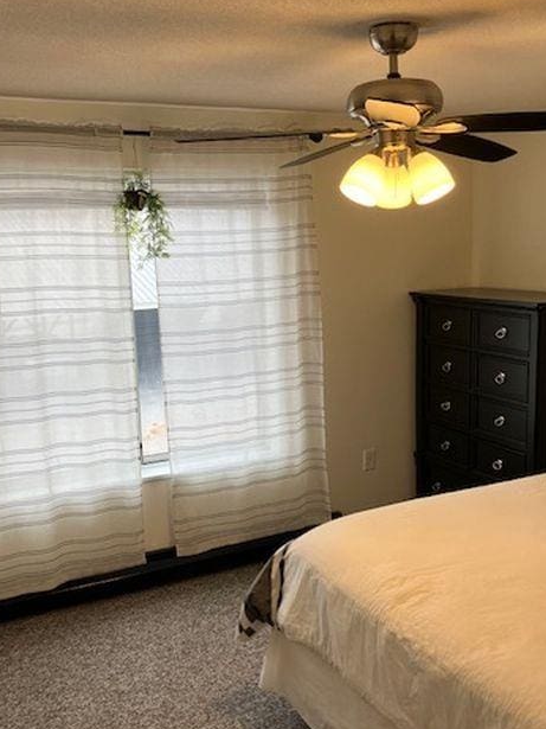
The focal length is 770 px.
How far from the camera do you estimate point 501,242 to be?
4404mm

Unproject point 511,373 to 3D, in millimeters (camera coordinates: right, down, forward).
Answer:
(1159, 47, 3727)

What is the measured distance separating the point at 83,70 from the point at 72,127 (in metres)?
0.73

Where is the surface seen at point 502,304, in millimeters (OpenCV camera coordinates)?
(1113, -292, 3720)

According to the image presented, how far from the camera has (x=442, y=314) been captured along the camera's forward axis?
13.7 ft

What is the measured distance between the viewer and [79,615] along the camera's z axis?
359 centimetres

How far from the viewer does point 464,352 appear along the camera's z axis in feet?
13.2

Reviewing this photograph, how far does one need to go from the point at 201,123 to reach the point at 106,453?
1.66m

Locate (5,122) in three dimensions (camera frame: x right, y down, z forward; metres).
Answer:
(-1.14, -1.03, 3.37)

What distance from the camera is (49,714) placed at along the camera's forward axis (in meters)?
2.81

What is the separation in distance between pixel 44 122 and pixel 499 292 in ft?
7.97

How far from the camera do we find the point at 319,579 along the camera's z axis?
232 centimetres

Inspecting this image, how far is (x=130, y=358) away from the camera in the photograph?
146 inches

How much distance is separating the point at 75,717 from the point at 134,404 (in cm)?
145

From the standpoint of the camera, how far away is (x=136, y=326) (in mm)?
3845

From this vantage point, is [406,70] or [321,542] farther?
[406,70]

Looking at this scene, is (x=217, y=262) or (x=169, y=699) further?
(x=217, y=262)

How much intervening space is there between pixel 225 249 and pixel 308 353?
2.30ft

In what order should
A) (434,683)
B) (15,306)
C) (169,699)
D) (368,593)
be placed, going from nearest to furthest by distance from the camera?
(434,683) → (368,593) → (169,699) → (15,306)

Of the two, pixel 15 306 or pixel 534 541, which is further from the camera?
pixel 15 306

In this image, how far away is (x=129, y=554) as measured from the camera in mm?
3812

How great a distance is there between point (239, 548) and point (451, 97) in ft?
8.08

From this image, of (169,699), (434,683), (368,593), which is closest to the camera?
(434,683)
